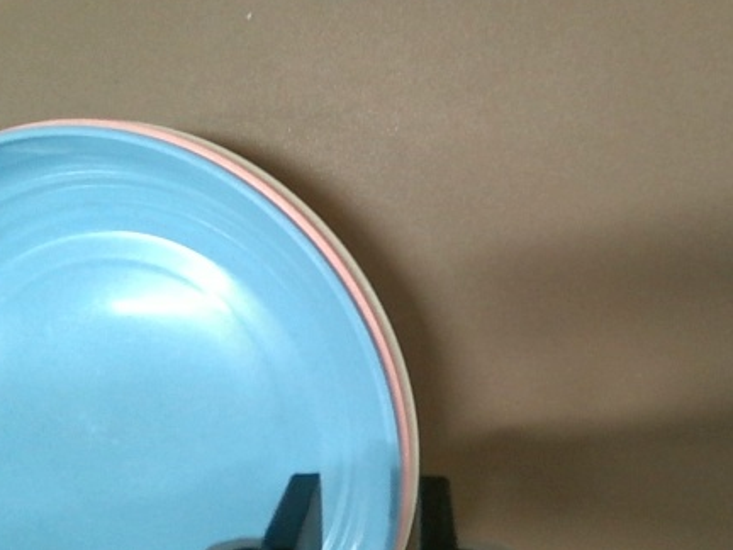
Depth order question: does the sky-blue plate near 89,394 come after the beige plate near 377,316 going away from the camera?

yes

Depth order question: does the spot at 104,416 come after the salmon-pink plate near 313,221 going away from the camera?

yes

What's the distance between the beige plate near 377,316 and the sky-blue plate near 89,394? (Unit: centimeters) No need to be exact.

Straight line: 11 cm.

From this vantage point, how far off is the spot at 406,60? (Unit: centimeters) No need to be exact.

Somewhere near 20 cm.

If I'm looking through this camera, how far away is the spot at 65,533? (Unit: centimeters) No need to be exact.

That's 24 cm.

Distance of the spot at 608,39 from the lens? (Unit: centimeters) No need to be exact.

I'd estimate 18 cm.

